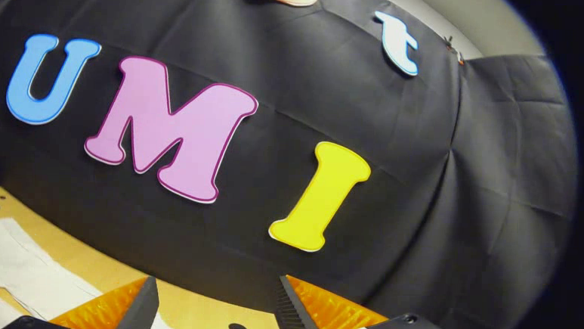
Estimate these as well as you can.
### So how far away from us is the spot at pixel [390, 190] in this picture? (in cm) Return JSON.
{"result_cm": 66}

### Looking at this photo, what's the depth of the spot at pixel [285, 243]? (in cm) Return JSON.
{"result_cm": 60}

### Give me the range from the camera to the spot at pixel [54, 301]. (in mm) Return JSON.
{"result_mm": 220}

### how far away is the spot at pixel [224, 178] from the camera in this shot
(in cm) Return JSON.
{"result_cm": 53}

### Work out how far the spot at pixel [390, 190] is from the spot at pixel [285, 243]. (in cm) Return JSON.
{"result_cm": 34}

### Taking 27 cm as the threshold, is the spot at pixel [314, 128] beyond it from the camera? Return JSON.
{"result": true}

